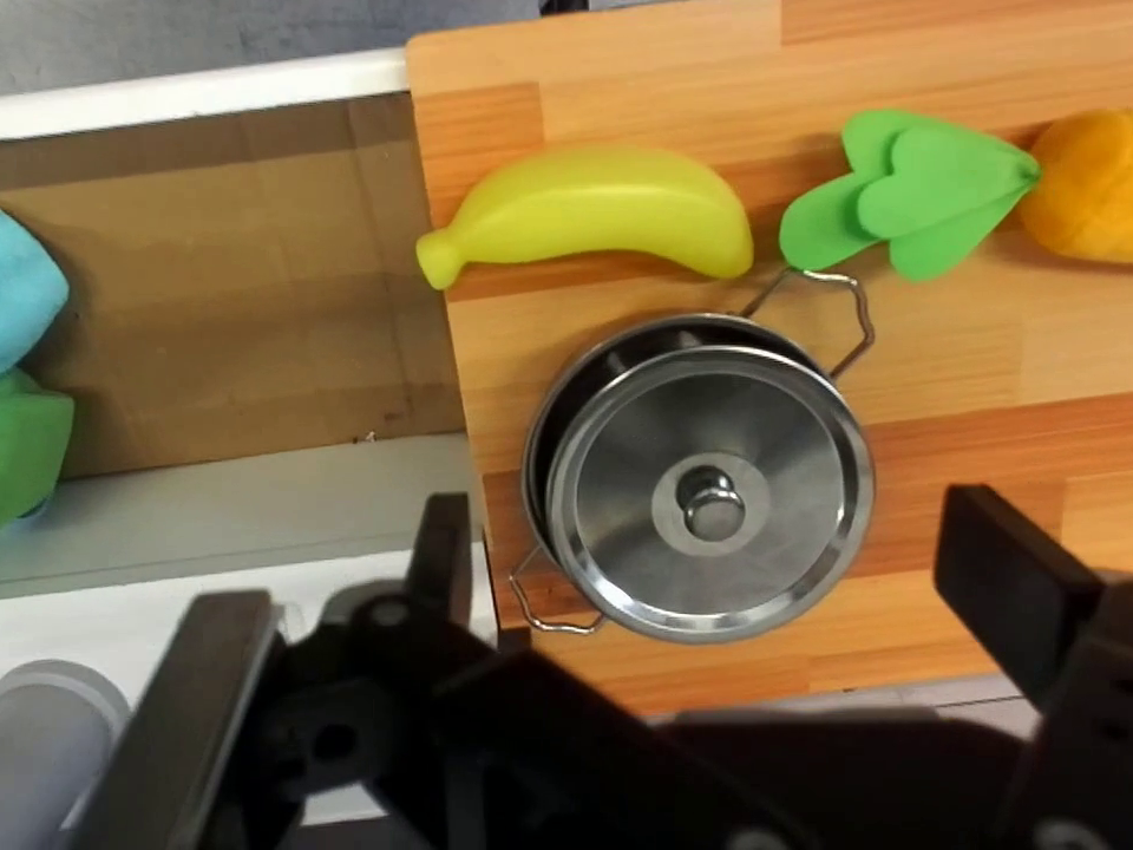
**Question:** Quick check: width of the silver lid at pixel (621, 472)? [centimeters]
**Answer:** 9.7

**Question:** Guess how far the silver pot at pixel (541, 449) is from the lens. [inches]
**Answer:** 10.5

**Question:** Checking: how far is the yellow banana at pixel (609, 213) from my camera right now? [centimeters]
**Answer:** 24.1

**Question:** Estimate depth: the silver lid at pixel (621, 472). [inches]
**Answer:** 10.3

